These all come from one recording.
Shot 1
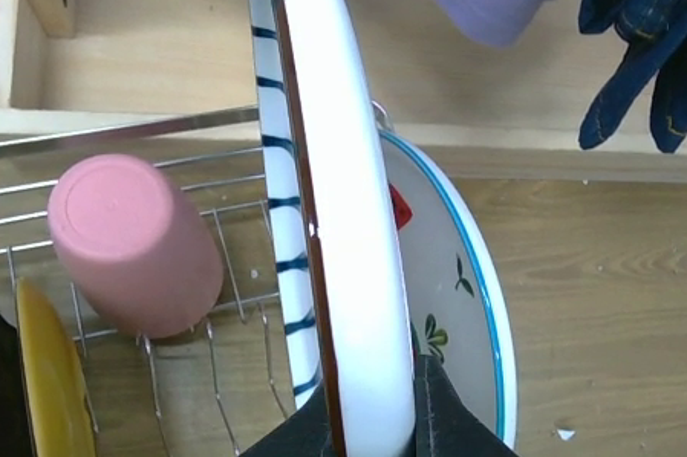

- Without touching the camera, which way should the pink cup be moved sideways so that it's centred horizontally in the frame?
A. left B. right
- B. right
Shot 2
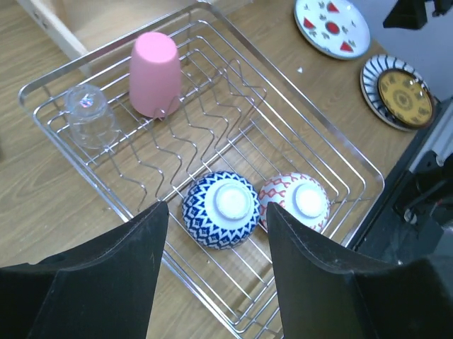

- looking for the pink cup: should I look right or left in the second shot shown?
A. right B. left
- B. left
